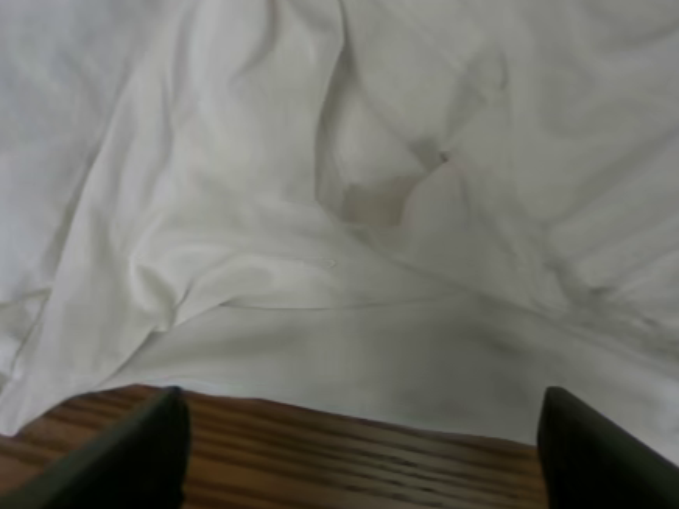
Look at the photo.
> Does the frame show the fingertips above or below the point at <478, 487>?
above
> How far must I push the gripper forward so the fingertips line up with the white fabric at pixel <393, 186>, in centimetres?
12.2
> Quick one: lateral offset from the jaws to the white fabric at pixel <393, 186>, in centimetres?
right 1.0
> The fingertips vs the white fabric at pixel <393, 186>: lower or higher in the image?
lower
